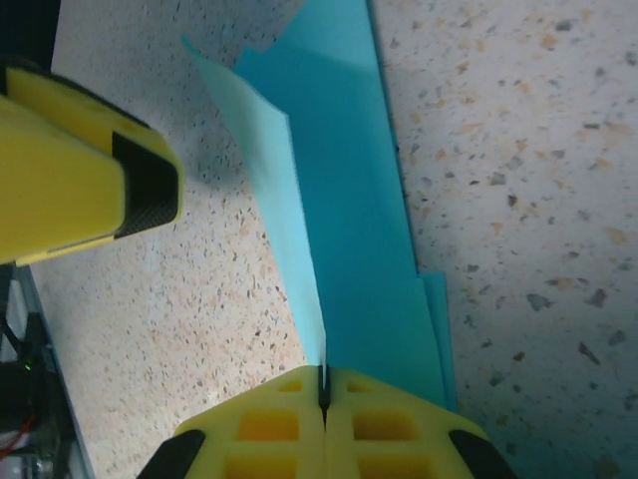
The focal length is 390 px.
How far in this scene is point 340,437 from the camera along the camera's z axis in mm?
60

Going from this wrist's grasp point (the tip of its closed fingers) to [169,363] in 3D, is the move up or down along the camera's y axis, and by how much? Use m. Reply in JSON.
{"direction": "down", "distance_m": 0.024}

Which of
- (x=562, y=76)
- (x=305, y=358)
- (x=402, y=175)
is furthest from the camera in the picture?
(x=305, y=358)

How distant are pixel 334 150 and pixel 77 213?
70 millimetres

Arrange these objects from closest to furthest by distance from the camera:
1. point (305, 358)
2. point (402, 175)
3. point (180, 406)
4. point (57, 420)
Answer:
point (402, 175)
point (305, 358)
point (180, 406)
point (57, 420)

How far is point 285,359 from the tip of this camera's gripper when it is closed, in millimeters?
39

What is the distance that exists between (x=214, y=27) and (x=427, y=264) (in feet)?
0.52

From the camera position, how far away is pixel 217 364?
0.16 meters

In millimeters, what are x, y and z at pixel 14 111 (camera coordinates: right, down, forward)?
(-61, -26, 77)

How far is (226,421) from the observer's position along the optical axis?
66mm

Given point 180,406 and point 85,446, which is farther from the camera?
point 85,446

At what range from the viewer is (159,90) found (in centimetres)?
22.5

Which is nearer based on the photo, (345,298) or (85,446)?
(345,298)

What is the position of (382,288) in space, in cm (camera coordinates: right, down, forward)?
(1.6, 1.2, 10.2)

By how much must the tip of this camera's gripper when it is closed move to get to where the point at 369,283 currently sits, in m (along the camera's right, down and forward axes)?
(0.012, -0.024, 0.012)

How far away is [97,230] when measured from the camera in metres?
0.08

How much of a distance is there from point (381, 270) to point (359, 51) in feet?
0.21

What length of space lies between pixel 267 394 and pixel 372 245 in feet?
0.16

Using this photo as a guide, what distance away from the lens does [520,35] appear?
8.2 centimetres

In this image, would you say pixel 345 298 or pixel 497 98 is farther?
pixel 345 298

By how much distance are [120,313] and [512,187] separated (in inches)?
9.49

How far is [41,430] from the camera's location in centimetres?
34.1

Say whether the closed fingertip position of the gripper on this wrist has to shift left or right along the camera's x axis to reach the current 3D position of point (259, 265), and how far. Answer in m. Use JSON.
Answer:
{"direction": "left", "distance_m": 0.024}

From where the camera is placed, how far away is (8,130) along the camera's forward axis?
2.71 inches

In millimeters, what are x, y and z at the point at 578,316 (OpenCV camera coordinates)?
(48, 14, 71)

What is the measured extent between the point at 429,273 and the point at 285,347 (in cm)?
5.9

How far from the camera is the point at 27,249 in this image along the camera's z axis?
0.244 ft
